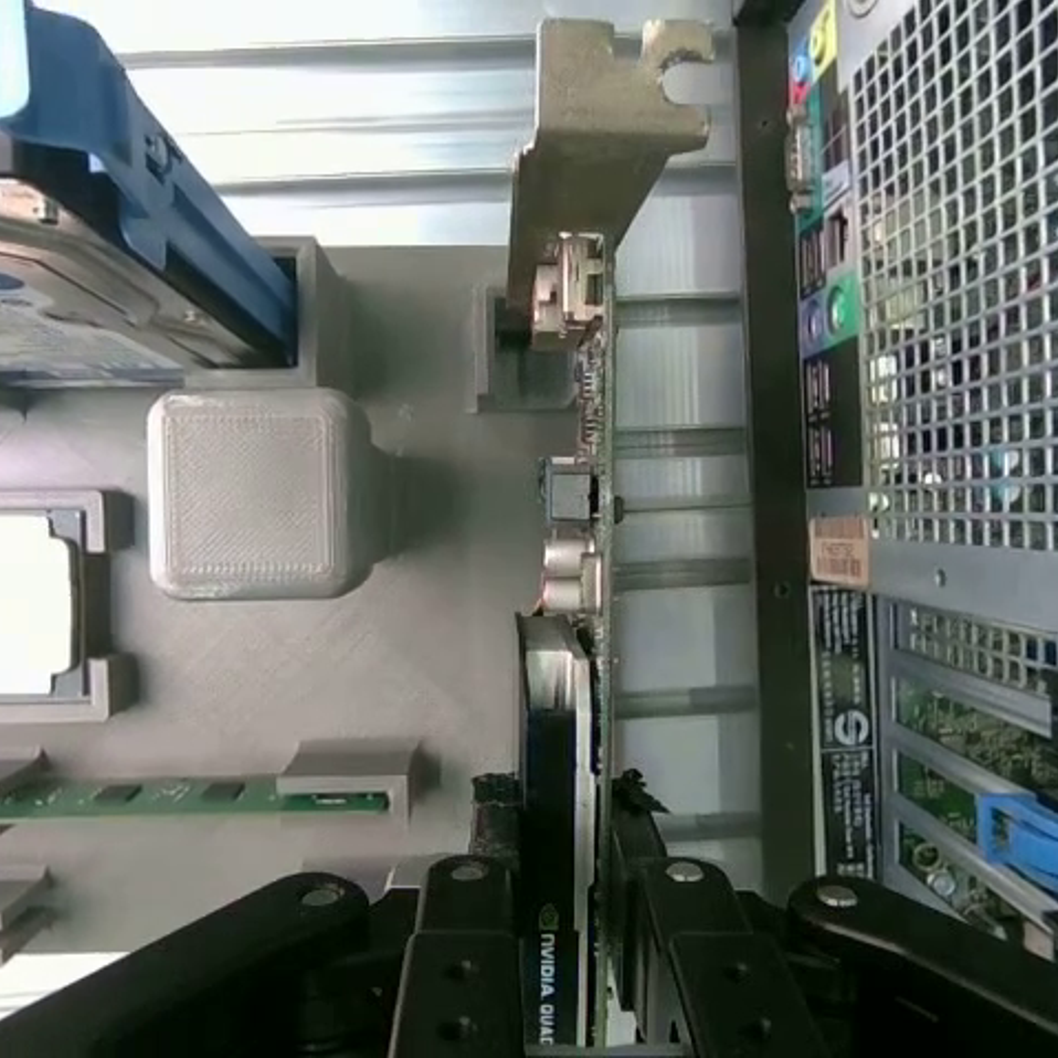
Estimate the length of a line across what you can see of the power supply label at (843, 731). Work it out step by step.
Real span ≈ 1.7 cm
Opposite edges: (816, 733), (873, 730)
Span in the image = sqrt((873 - 816)^2 + (733 - 730)^2) = 57 px
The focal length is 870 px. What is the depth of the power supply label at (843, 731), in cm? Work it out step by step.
Depth = focal length * real span / span in the image = 870 * 1.7 / 57 = 25.9 cm
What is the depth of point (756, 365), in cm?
24.7
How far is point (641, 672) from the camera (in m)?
0.269
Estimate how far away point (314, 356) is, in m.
0.218
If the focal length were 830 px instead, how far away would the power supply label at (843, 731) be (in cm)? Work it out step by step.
Depth = focal length * real span / span in the image = 830 * 1.7 / 57 = 24.8 cm
